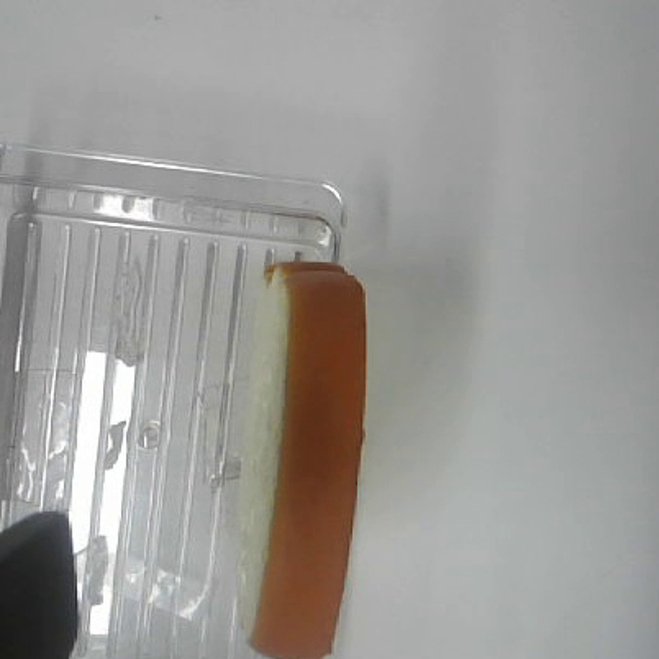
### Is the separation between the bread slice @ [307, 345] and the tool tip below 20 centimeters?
Yep.

